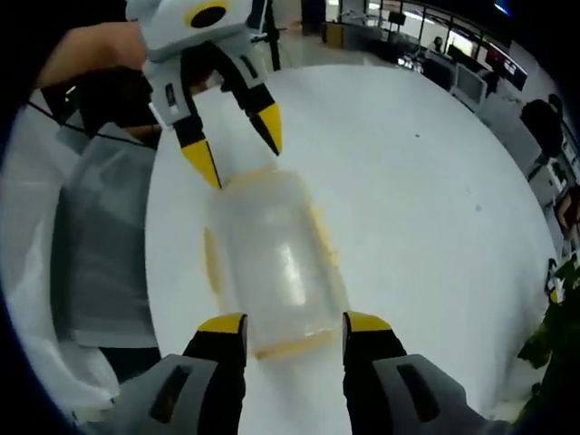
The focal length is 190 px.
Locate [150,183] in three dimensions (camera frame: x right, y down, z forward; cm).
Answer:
(-29.3, -8.0, 31.3)

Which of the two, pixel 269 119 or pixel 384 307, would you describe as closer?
pixel 269 119

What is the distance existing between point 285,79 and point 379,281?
607 millimetres

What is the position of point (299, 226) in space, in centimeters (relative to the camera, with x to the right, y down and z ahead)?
(0.9, 0.6, 25.3)

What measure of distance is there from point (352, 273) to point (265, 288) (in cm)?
10.7

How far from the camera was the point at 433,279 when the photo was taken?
0.205m

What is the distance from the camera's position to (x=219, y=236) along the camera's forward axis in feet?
0.829

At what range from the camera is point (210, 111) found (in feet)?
1.366

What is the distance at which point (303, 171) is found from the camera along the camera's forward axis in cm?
29.5

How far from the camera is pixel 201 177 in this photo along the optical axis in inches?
12.02

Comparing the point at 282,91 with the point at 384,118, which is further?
the point at 282,91

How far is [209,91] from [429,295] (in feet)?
2.520

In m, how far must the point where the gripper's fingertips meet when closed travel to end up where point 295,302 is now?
0.091

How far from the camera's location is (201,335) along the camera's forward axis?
72 mm

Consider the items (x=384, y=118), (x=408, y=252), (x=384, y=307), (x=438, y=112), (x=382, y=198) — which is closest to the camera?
(x=384, y=307)

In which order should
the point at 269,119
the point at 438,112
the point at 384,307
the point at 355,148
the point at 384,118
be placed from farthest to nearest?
the point at 438,112
the point at 384,118
the point at 355,148
the point at 384,307
the point at 269,119

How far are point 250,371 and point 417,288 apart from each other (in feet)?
0.765

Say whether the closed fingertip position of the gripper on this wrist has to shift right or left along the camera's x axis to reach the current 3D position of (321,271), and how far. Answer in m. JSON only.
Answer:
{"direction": "right", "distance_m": 0.023}

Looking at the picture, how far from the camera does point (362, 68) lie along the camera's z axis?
1.830 feet

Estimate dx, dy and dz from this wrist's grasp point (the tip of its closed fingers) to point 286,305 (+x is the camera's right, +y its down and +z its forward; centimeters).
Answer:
(-1.8, 4.2, 8.1)

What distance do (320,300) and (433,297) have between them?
16.1 cm

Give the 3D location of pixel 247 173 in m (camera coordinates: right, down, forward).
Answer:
(-0.072, -0.079, 0.300)

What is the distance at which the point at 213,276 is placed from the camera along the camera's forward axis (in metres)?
0.227

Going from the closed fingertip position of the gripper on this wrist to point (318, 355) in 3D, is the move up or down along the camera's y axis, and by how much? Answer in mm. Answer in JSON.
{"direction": "down", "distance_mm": 97}

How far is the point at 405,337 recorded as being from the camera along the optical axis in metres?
0.177

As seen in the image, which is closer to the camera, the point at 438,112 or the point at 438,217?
the point at 438,217

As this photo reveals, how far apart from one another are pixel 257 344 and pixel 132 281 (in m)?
0.230
